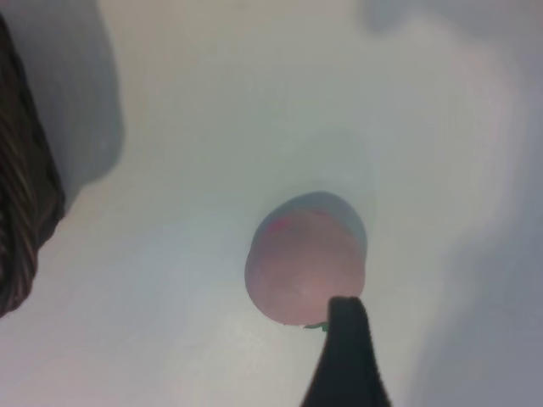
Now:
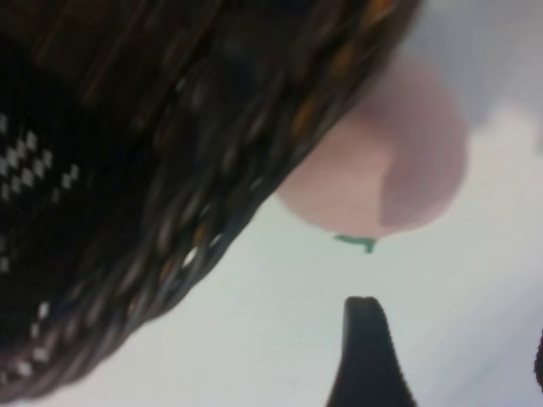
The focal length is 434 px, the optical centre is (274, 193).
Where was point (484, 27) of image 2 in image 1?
[362, 156]
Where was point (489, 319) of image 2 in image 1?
[430, 321]
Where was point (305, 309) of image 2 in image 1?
[314, 346]
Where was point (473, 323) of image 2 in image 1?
[420, 327]
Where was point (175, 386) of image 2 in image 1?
out of view
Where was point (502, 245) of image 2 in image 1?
[419, 273]
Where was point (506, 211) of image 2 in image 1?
[413, 252]
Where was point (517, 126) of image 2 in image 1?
[400, 203]
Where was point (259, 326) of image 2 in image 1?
[288, 365]
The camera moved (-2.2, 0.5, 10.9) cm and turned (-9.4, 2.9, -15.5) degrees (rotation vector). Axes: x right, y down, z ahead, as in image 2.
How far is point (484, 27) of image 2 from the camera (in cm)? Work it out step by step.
Match in image 1: (362, 156)
Lens distortion: small
With the camera's turn undone = (362, 156) rotated by (9.4, -2.9, 15.5) degrees = (358, 107)
Shift in x = 358 - 484 = -126 px
Pixels from centre = 358 - 274 = 84 px
Depth = (focal length · move right - pixels from centre · move ahead) / shift = (434 · (-2.2) - 84 · 10.9) / (-126) = (-954.8 - 915.6) / (-126) = -1870.4 / (-126) = 14.8 cm
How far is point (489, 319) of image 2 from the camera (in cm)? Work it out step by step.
Match in image 1: (430, 321)
Lens distortion: small
With the camera's turn undone = (430, 321) rotated by (9.4, -2.9, 15.5) degrees = (372, 278)
Shift in x = 372 - 489 = -117 px
Pixels from centre = 372 - 274 = 98 px
Depth = (focal length · move right - pixels from centre · move ahead) / shift = (434 · (-2.2) - 98 · 10.9) / (-117) = (-954.8 - 1068.2) / (-117) = -2023 / (-117) = 17.3 cm
